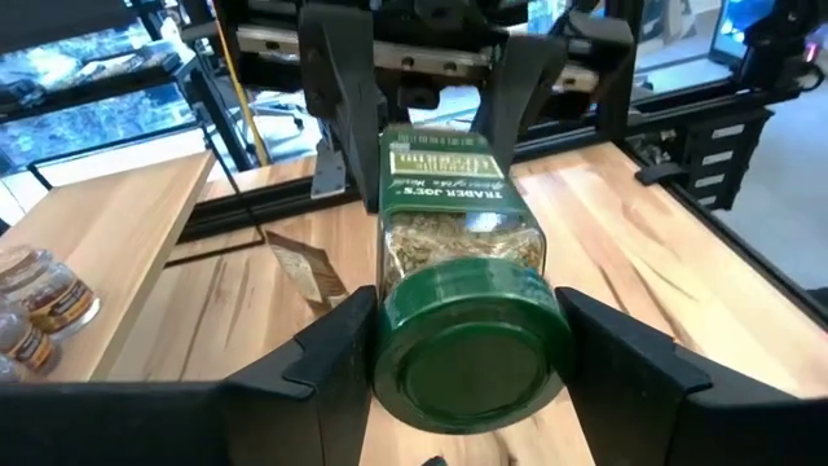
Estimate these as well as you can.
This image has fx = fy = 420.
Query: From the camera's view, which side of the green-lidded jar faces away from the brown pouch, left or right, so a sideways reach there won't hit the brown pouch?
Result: right
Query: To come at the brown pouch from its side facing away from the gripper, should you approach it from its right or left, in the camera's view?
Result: left
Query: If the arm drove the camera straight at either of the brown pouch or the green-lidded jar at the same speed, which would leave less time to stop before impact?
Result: the green-lidded jar
